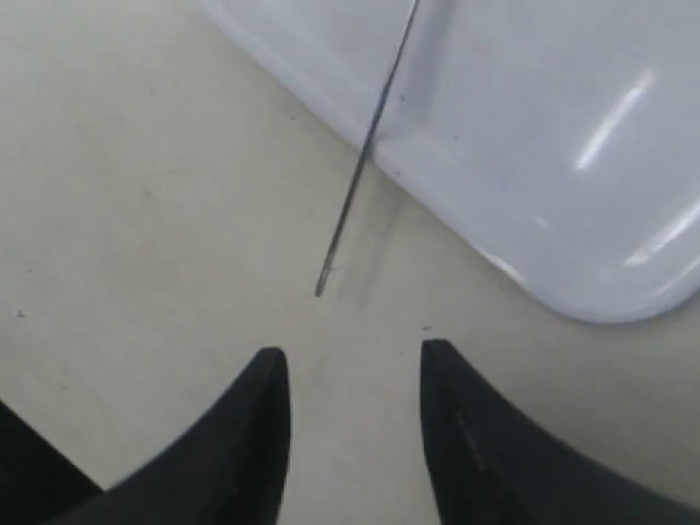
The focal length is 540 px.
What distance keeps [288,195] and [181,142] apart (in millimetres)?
46

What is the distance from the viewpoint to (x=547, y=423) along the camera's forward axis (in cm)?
19.4

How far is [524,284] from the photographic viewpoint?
0.573ft

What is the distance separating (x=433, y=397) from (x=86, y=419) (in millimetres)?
204

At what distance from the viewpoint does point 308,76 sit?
180 mm

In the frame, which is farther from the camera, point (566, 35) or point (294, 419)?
point (294, 419)

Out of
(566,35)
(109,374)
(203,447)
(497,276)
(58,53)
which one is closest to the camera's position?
(203,447)

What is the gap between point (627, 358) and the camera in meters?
0.182

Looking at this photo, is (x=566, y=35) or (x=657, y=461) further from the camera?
(x=657, y=461)

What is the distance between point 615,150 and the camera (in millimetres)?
167

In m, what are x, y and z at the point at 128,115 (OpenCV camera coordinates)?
(-0.084, -0.048, 0.207)

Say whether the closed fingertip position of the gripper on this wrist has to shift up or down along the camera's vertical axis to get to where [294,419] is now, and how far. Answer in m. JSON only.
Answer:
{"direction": "down", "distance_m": 0.039}

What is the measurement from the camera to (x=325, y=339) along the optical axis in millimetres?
208

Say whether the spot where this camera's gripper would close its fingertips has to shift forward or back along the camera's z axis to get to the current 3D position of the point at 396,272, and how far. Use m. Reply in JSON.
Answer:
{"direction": "forward", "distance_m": 0.075}

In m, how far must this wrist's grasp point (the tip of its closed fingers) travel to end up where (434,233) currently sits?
0.082

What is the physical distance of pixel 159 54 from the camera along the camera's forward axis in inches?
7.81

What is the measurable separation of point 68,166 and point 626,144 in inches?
8.02

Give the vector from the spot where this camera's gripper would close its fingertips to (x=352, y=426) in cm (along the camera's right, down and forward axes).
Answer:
(0.0, 4.0, 9.4)

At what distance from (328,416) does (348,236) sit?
0.074 metres

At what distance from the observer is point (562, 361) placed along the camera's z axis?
18.7 cm

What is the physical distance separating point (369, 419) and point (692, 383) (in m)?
0.112

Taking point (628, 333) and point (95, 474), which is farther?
point (95, 474)

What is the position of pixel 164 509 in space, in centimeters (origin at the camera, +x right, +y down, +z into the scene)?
(-2.1, 3.1, 6.3)

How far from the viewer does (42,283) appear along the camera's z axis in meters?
0.235

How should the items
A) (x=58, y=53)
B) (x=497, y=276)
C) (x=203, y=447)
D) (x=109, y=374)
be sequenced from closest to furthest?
(x=203, y=447), (x=497, y=276), (x=58, y=53), (x=109, y=374)

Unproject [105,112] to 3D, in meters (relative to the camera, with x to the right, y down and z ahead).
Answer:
(-0.093, -0.049, 0.209)

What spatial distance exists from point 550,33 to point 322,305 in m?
0.120
